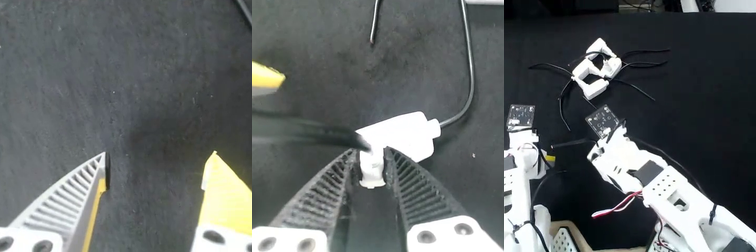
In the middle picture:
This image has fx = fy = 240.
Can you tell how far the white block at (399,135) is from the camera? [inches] About 6.0 inches.
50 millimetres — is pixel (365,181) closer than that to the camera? Nope.
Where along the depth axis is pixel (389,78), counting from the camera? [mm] About 182 millimetres.
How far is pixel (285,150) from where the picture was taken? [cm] About 18.1 centimetres.
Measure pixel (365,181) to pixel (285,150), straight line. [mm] About 82 millimetres.
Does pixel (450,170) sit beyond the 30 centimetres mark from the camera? Nope.
